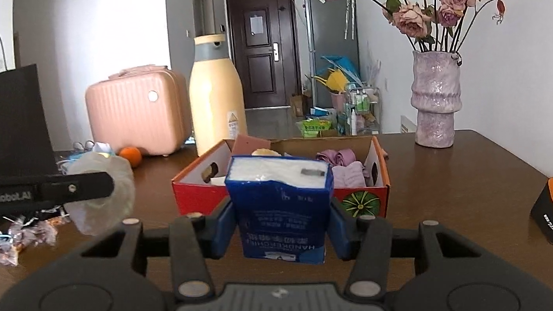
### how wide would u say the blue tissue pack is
0.043 meters

